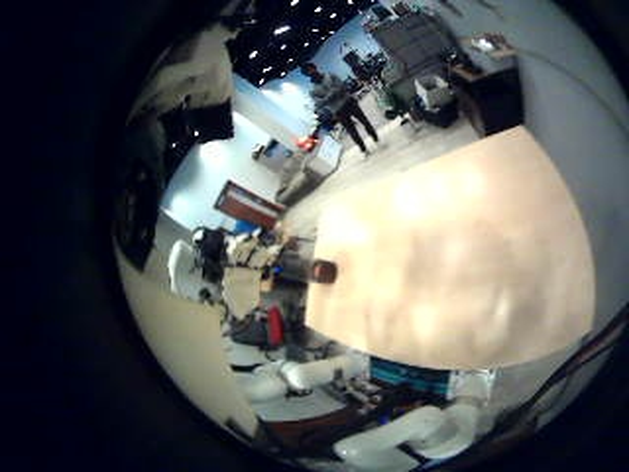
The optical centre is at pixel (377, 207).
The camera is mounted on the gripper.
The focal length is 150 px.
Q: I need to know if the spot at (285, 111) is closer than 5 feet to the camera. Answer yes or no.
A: no
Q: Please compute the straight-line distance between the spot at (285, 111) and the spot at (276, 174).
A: 6.6 feet or so.
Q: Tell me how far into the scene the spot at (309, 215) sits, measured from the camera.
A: Estimated at 9.6 feet.
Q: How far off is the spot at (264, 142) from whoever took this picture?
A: 12.2 feet from the camera.
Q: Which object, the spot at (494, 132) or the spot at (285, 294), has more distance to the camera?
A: The spot at (285, 294) sits farther back.
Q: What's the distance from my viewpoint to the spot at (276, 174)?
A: Close to 13.4 feet.
